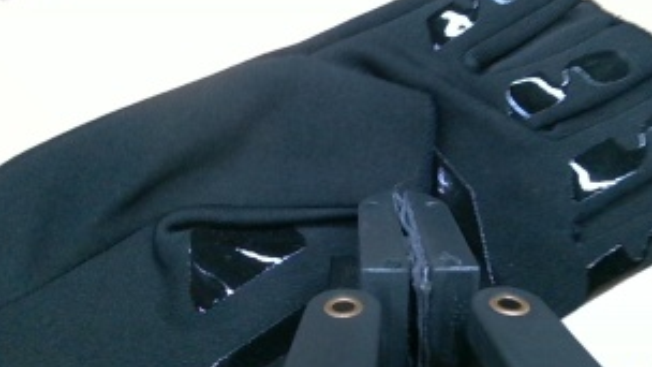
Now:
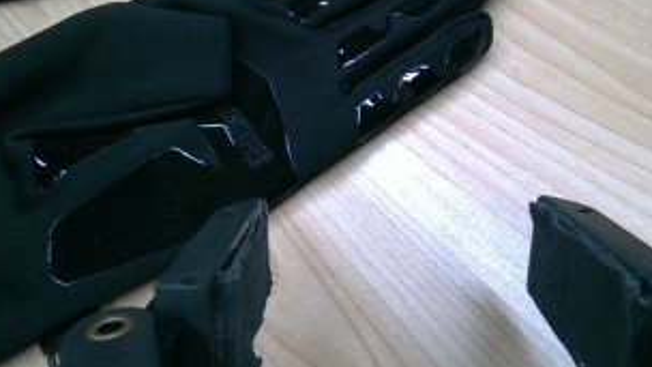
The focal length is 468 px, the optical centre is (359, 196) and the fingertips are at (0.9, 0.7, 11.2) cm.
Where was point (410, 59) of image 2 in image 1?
out of view
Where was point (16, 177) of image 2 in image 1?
[168, 278]
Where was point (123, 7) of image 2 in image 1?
[304, 64]
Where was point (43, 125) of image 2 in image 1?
[203, 213]
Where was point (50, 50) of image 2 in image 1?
[216, 117]
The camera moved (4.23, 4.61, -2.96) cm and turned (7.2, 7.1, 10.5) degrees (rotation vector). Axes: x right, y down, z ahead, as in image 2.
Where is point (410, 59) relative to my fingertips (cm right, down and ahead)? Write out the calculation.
Same point in image 1: out of view, so can't triangulate
Depth by eye ≈ 14.5 cm
Right of the camera = (x − centre x) × depth ÷ focal length = (410 − 359) × 14.5 ÷ 468 = 1.6 cm
Down from the camera = (y − centre y) × depth ÷ focal length = (59 − 196) × 14.5 ÷ 468 = -4.2 cm
From the fingertips = (right, down, depth) − fingertips = (1.6, -4.2, 14.5) − (0.9, 0.7, 11.2) = (0.7, -4.9, 3.3) cm
Would the fingertips close on that exact spot? no
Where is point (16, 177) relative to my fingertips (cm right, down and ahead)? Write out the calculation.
Same point in image 1: (168, 278)
Lens distortion: small
Without the rotation = (168, 278) rotated by (-7.2, -7.1, -10.5) degrees = (114, 390)
Shift in y = 390 − 177 = 213 px
Pixels from centre = 390 − 196 = 194 px
Depth = (focal length × move down − pixels from centre × move ahead) ÷ shift = (468 × 4.61 − 194 × (-2.96)) ÷ 213 = (2157.48 − (-574.24)) ÷ 213 = 2731.72 ÷ 213 = 12.8 cm
Right of the camera = (x − centre x) × depth ÷ focal length = (16 − 359) × 12.8 ÷ 468 = -9.4 cm
Down from the camera = (y − centre y) × depth ÷ focal length = (177 − 196) × 12.8 ÷ 468 = -0.5 cm
From the fingertips = (right, down, depth) − fingertips = (-9.4, -0.5, 12.8) − (0.9, 0.7, 11.2) = (-10.3, -1.2, 1.6) cm
Would the fingertips close on that exact spot? no
